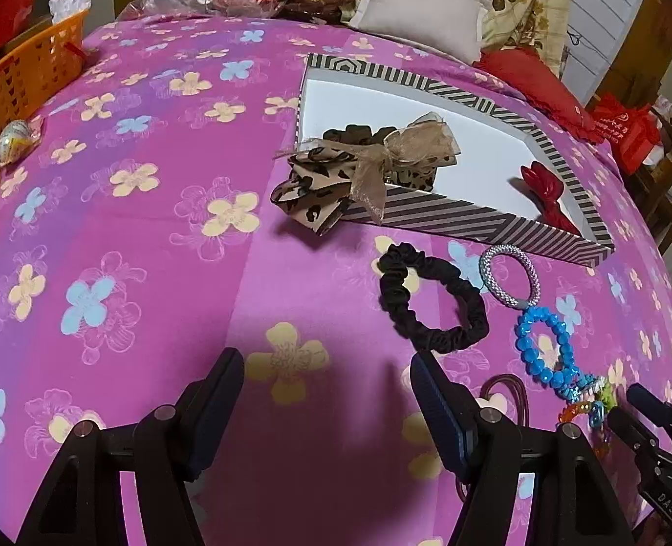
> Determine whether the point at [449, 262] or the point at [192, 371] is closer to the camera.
The point at [192, 371].
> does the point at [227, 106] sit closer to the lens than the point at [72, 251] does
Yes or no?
No.
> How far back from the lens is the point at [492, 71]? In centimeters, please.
61.5 centimetres.
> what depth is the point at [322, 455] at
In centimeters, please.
12.0 centimetres.
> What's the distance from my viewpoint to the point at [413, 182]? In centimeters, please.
20.4 centimetres.
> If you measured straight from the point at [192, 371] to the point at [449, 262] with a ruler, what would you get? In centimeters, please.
15.7 centimetres.
